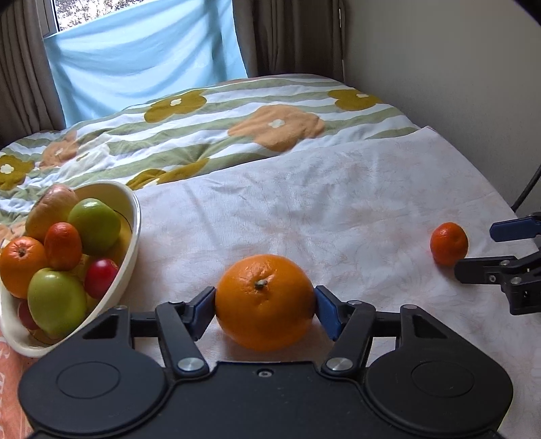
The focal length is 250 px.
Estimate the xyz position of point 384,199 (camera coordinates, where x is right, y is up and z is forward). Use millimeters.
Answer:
(119, 35, 230)

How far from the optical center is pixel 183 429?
0.039 m

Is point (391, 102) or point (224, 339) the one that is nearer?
point (224, 339)

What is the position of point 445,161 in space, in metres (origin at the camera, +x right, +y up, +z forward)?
(0.243, 0.100, 0.266)

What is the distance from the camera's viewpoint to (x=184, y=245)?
0.210m

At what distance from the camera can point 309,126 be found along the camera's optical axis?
69.3 centimetres

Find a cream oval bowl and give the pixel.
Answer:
(130, 216)

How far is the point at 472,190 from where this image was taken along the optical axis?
0.750 ft

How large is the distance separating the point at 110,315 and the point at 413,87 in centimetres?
112.4

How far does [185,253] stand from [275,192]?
104 millimetres

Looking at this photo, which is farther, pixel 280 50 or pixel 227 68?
pixel 227 68

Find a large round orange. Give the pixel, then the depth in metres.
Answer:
[265,301], 0.121 metres

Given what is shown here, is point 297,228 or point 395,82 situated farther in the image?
point 395,82

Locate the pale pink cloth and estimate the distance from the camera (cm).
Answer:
(338,209), 22.5 cm

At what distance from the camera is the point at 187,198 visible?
0.247 meters

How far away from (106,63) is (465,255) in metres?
1.623

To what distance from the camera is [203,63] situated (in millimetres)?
1156

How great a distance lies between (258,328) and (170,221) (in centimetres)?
15.2

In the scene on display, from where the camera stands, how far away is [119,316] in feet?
0.276

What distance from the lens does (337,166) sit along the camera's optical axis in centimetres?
26.7
